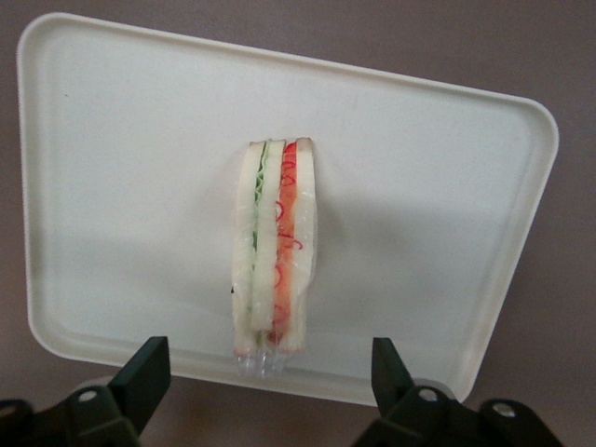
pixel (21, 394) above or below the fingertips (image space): below
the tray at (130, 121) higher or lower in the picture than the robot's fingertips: higher
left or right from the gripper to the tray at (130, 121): left
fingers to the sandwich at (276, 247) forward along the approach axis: 5.1 centimeters
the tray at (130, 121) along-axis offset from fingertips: 12.1 centimeters
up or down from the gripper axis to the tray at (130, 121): up
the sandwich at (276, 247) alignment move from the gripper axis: 0.2 centimeters to the left, 3.4 centimeters up
